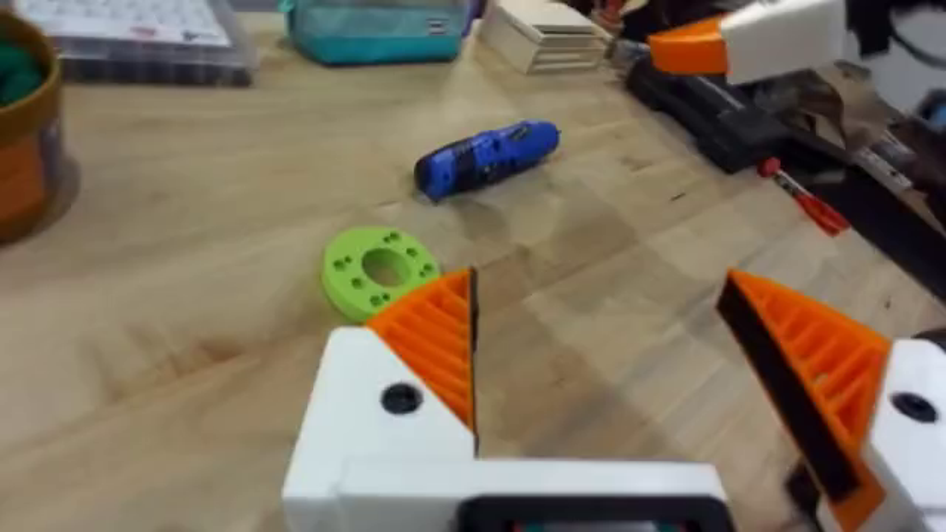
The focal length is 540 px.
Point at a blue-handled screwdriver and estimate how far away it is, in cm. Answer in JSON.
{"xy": [488, 157], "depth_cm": 52.1}
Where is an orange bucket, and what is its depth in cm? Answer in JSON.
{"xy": [22, 133], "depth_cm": 27.9}
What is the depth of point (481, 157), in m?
0.516
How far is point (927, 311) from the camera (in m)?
0.769
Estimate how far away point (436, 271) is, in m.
0.419
